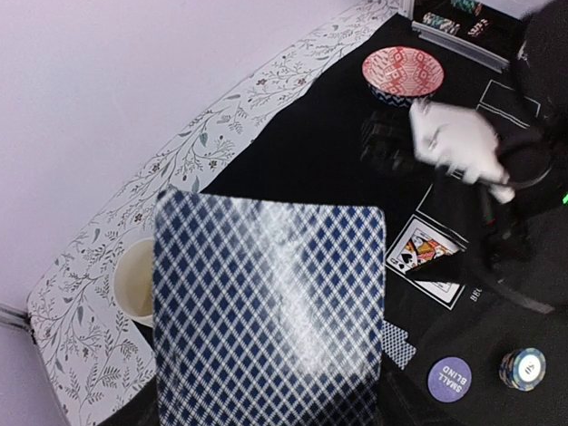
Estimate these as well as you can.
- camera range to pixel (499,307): 266mm
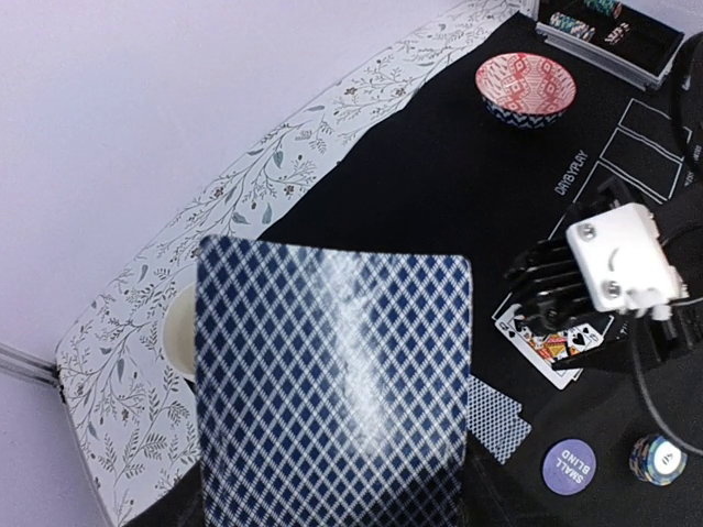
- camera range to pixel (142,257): 472mm
